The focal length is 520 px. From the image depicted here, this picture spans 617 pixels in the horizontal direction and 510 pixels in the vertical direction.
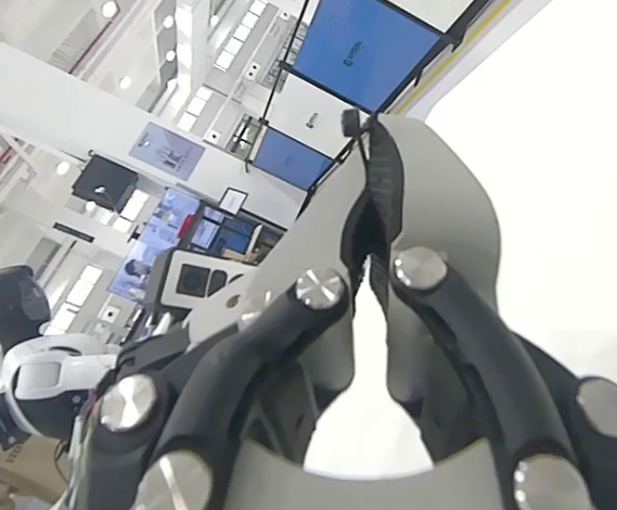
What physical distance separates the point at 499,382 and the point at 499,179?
1.223ft

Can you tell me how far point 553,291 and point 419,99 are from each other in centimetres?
297.0

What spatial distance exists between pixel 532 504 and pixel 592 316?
227 mm

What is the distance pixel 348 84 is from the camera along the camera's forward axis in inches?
138.86

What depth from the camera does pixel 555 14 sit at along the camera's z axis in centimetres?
41.4

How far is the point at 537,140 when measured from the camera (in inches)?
14.52

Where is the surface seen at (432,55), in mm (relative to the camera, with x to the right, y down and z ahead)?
(831, -1303, 2912)

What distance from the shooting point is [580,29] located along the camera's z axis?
1.176 ft

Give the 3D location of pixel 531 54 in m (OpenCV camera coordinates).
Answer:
(0.226, -0.199, 0.431)

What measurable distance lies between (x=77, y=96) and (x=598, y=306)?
571.2 centimetres

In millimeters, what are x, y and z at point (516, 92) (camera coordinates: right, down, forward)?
(210, -161, 437)

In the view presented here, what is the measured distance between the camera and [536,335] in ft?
0.96

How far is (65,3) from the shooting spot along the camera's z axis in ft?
19.94

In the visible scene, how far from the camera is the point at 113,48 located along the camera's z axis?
6.46 metres

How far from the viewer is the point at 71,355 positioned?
1.56 meters

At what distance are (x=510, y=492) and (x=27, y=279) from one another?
6.254 ft

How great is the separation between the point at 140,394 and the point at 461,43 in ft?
9.77

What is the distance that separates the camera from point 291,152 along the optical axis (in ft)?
15.53
